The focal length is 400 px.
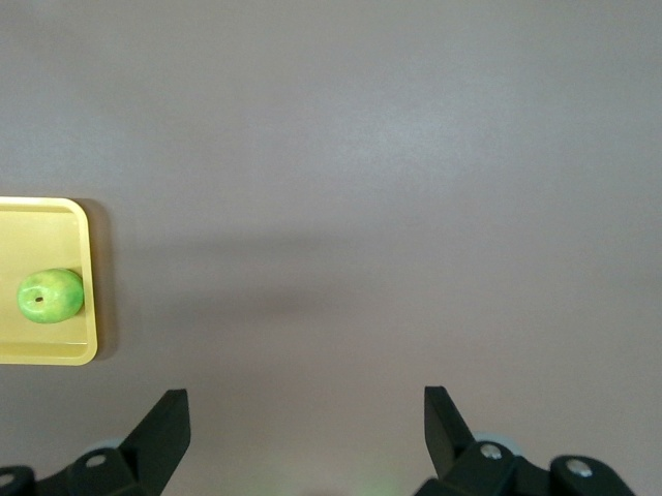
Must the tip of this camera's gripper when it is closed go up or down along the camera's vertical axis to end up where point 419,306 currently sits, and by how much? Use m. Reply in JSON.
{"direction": "down", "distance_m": 0.030}

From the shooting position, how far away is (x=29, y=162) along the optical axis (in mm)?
605

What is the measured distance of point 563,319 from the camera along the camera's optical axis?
62.8cm

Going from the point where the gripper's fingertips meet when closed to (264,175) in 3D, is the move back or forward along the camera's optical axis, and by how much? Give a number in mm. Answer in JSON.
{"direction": "forward", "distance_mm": 437}

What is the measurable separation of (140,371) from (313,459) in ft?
1.077

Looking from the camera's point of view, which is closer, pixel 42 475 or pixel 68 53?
pixel 68 53

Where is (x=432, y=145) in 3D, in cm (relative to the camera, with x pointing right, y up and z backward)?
(14.6, 15.4, -58.7)

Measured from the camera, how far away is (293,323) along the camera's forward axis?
2.099ft

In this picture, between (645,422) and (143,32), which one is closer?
(143,32)

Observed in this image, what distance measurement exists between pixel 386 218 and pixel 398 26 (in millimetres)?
272

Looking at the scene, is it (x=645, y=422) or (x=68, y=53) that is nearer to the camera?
(x=68, y=53)

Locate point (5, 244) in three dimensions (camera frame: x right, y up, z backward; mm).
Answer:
(-515, 8, -623)

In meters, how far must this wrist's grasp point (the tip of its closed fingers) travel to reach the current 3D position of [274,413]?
0.555

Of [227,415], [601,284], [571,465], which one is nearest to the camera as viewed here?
[571,465]

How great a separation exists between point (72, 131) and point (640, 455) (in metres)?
1.047

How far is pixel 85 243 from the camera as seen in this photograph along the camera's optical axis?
1.945 ft

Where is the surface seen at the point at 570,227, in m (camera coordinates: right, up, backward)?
(0.359, 0.033, -0.603)

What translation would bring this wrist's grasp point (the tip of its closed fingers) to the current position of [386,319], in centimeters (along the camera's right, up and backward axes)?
(9.4, -5.2, -47.1)

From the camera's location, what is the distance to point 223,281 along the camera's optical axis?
631 mm

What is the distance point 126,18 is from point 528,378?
82.2 cm

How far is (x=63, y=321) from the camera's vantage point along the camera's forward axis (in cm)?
64.3

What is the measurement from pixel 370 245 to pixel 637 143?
41.7cm

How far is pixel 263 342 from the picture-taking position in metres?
0.647

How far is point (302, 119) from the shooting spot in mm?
586

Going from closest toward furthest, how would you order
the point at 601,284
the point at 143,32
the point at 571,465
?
the point at 571,465, the point at 143,32, the point at 601,284

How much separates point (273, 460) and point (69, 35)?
28.96 inches

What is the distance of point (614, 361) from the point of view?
2.092ft
